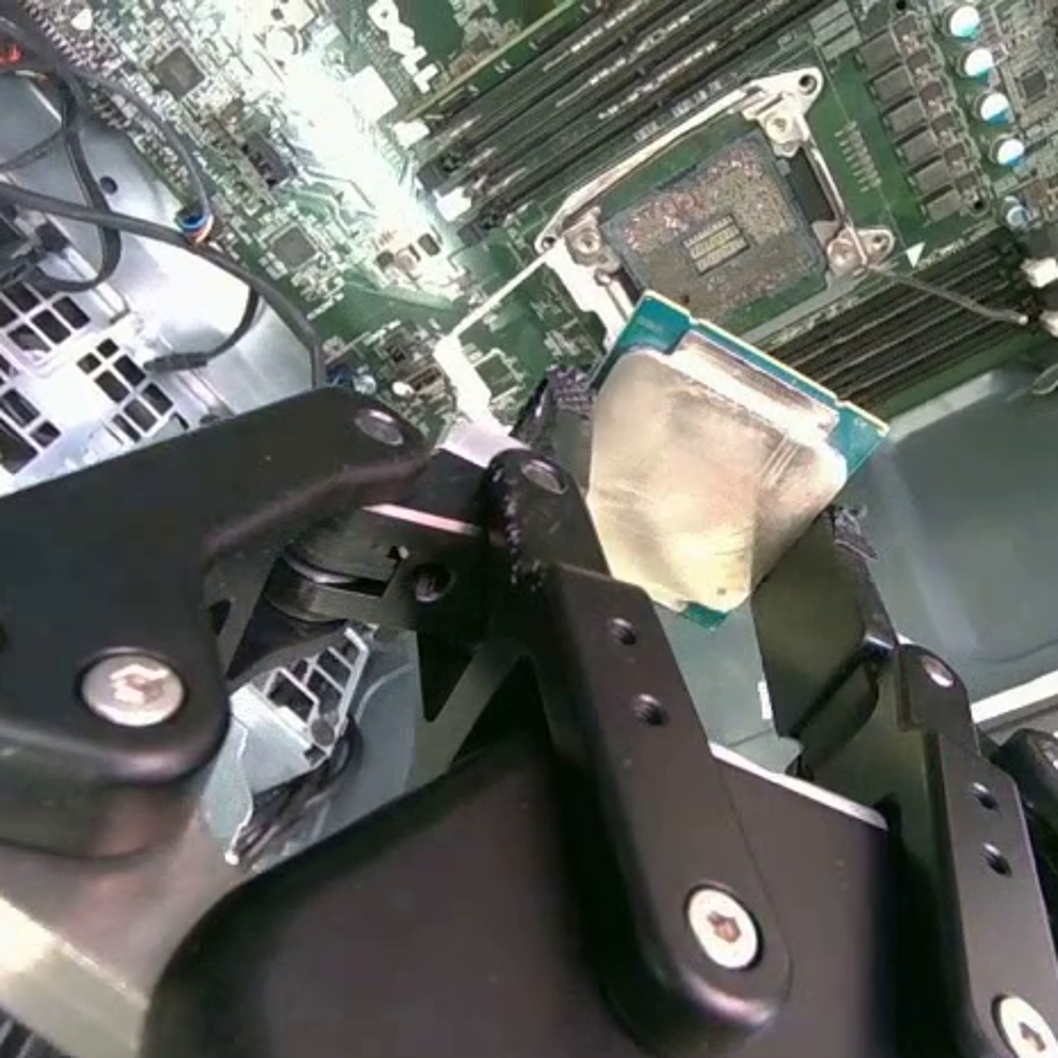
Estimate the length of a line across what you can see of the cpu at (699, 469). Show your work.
Physical span ≈ 4.1 cm
Edges: (592, 407), (802, 530)
Apparent span = √((802 − 592)² + (530 − 407)²) = 243 px
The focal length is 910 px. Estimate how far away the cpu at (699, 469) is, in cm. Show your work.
Depth = focal length × physical span ÷ apparent span = 910 × 4.1 ÷ 243 = 15.4 cm
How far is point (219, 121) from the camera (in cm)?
27.9
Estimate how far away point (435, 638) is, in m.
0.110
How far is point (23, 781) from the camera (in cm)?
5.5
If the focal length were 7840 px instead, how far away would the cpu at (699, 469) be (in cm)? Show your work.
Depth = focal length × physical span ÷ apparent span = 7840 × 4.1 ÷ 243 = 132.3 cm
